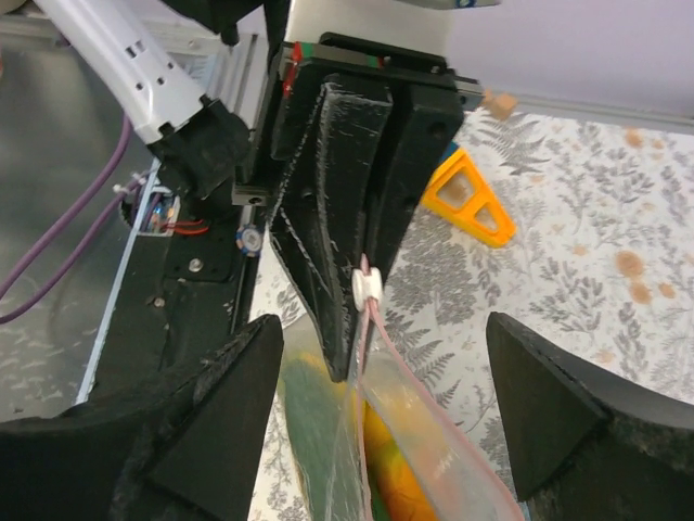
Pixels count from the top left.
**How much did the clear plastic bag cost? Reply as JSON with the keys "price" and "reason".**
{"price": null, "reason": "The photo doesn't show what the bag cost."}

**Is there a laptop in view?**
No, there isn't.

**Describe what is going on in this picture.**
A black robot gripper is at the white slider of a clear plastic bag that has something yellow and orange inside. Behind it is a pale surface printed with grey ferns and tan spots, with an orange plastic object with cut-out holes lying on it. Another robot arm with purple cables is on the left, and two dark gripper fingers reach in from the bottom corners.

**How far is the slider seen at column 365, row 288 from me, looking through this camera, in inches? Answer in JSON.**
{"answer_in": 7.0}

